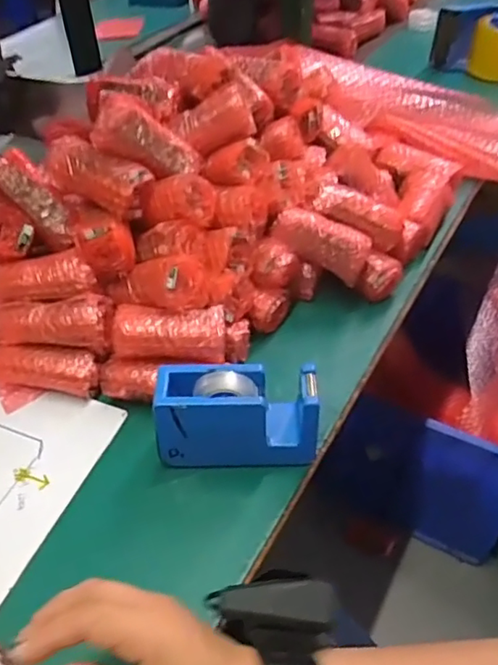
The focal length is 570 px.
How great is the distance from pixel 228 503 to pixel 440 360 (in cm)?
76.8

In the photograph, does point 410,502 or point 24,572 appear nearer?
point 24,572

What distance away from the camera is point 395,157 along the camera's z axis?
2.557 ft

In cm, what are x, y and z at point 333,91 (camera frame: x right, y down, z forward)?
(10.5, -29.9, 75.5)

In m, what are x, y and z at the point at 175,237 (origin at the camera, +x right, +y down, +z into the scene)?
(-0.068, -0.085, 0.530)

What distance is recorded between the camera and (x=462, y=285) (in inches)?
46.52

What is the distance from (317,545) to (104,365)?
819 mm

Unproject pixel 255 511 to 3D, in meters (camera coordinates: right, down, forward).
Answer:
(0.006, 0.157, 0.487)

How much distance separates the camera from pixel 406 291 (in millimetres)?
643

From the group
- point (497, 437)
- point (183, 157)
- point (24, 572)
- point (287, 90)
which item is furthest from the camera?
point (497, 437)

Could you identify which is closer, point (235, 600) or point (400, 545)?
point (235, 600)

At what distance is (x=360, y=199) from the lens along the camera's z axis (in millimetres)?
623

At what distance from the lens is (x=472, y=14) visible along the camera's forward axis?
1.054 metres

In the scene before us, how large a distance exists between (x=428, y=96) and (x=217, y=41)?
1.689 feet

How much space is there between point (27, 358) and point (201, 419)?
186mm

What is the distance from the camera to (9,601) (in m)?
0.390

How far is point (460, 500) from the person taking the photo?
3.473ft

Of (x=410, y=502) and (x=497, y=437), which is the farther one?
(x=410, y=502)

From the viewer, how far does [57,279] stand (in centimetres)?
52.0

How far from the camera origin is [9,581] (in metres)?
0.398

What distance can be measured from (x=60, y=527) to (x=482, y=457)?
751 mm

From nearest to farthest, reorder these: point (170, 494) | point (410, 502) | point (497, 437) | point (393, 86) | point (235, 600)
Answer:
1. point (235, 600)
2. point (170, 494)
3. point (393, 86)
4. point (497, 437)
5. point (410, 502)

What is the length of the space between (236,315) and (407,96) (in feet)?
1.665
